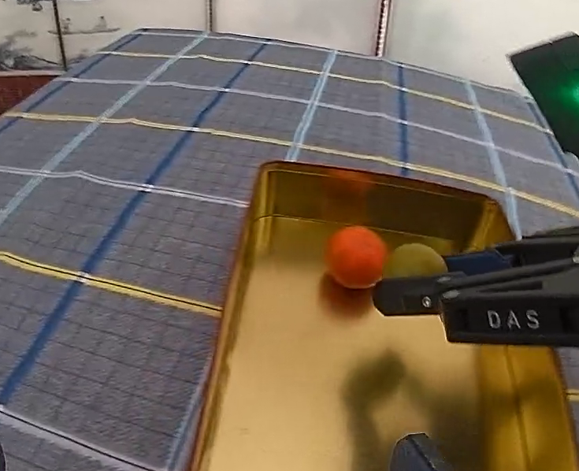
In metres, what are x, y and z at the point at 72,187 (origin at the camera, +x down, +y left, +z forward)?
(-0.043, 0.178, 0.375)

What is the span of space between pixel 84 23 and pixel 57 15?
0.098 meters

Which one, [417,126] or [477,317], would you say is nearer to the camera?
[477,317]

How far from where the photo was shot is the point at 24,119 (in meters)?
0.476

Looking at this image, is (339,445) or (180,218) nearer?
(339,445)

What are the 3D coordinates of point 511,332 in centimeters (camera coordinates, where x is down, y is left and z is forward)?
(3.2, -8.1, 15.8)

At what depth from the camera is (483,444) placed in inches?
9.24

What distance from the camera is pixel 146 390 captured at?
239 millimetres

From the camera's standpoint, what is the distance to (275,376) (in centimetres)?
25.5

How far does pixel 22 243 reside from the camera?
316 mm

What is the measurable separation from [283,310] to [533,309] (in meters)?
0.168

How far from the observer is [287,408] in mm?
240

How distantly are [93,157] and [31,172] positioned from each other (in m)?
0.059

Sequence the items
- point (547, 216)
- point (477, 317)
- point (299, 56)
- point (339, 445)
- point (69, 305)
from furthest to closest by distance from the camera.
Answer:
1. point (299, 56)
2. point (547, 216)
3. point (69, 305)
4. point (339, 445)
5. point (477, 317)

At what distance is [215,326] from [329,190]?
0.127 m

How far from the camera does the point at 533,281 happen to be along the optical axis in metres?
0.168

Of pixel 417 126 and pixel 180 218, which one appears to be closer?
pixel 180 218

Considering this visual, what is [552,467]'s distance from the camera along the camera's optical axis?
0.195 meters

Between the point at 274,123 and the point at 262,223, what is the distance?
180 mm

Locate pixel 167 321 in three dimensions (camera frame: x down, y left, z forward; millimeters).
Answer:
(51, 72, 278)

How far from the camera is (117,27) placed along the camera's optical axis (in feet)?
4.167

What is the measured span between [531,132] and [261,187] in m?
0.439

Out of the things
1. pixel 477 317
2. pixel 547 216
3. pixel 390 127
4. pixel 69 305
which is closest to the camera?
pixel 477 317
